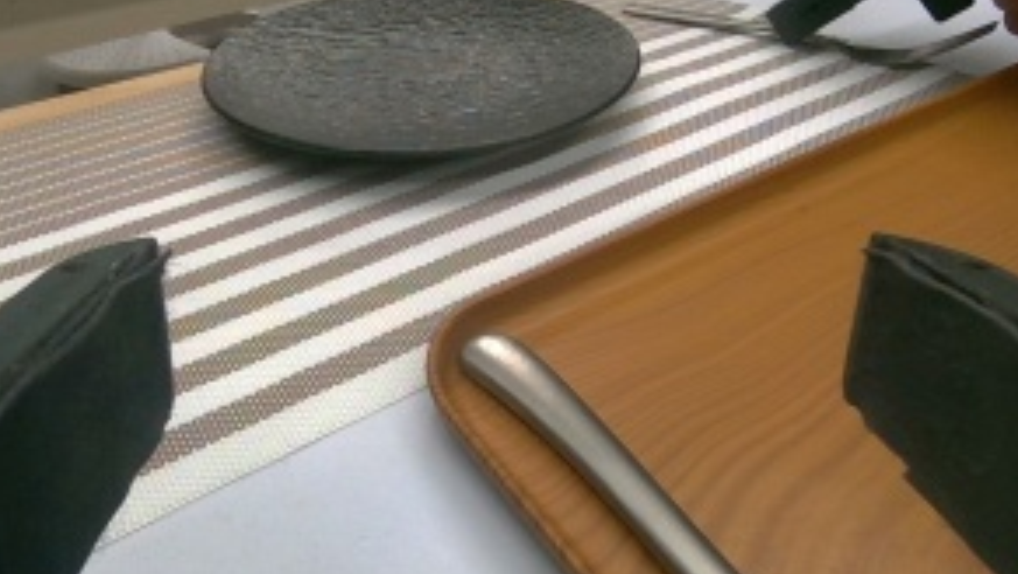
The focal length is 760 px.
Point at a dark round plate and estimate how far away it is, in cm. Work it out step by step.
Location: (432, 71)
Edges: (204, 71), (634, 71)
Size in the image = 634 − 204 = 430 px
Actual size ≈ 19.7 cm
Depth = focal length × actual size ÷ size in the image = 760 × 19.7 ÷ 430 = 34.8 cm
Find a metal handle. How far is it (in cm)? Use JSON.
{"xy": [512, 372], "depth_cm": 20.7}
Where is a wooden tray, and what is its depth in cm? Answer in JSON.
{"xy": [687, 320], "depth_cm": 22.8}
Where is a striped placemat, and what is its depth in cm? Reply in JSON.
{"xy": [327, 250], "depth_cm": 27.0}
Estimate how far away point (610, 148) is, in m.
0.324
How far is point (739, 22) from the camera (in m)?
0.438
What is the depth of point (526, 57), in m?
0.386
